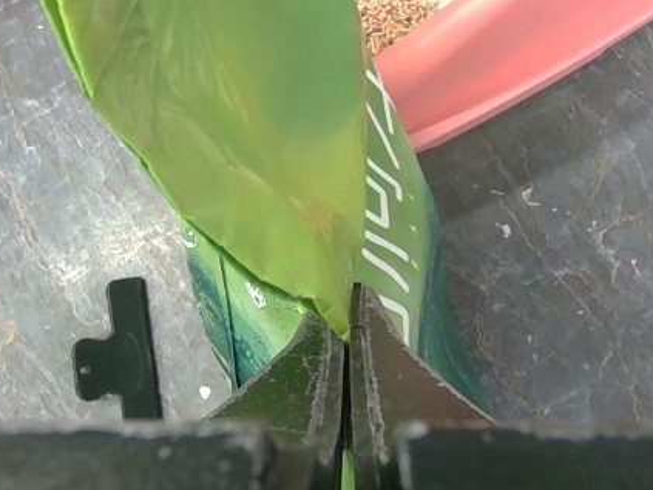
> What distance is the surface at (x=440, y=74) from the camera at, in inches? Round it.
12 in.
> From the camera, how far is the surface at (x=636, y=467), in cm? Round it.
3 cm.
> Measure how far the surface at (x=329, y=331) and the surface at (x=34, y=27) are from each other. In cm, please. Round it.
43 cm.
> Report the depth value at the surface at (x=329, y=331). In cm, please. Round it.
12 cm.
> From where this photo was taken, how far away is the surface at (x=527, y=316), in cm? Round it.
38 cm.
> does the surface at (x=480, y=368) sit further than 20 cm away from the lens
Yes.
